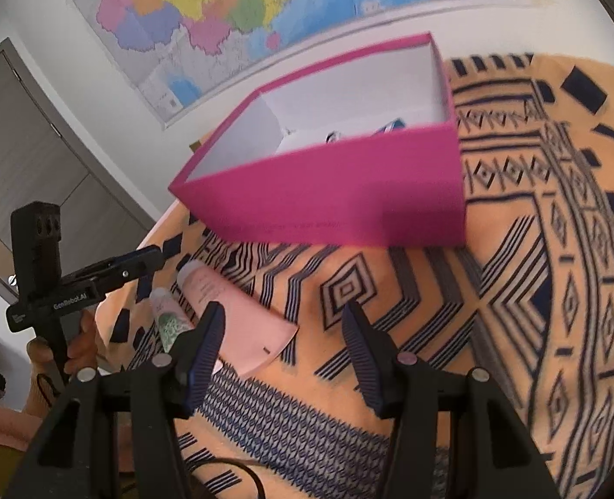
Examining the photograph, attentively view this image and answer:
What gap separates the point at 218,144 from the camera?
1.075 ft

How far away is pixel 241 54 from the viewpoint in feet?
1.282

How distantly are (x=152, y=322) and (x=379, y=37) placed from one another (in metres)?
0.507

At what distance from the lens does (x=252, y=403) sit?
0.578 ft

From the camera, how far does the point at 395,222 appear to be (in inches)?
7.35

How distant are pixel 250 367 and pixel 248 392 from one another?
0.024 meters

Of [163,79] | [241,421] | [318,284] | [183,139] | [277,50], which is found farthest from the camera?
[183,139]

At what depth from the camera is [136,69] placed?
0.496m

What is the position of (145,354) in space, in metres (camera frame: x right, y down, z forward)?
(-0.195, 0.132, 0.266)

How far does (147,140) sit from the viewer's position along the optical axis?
30.84 inches

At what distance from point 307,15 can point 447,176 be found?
35.6cm

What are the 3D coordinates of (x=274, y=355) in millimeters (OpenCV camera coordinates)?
(-24, 81, 190)

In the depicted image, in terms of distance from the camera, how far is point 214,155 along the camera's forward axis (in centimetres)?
32.4

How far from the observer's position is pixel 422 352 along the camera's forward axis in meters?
0.149

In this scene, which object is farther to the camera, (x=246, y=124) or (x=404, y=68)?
(x=246, y=124)

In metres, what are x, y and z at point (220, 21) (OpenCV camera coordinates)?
(-0.146, -0.416, 0.334)

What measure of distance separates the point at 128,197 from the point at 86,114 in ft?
1.771

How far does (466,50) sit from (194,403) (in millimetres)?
440

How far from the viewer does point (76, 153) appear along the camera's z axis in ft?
3.043

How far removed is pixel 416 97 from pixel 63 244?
1521 mm

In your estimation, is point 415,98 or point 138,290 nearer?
point 415,98

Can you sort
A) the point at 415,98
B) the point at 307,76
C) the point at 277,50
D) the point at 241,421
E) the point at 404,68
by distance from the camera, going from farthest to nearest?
the point at 277,50
the point at 307,76
the point at 415,98
the point at 404,68
the point at 241,421
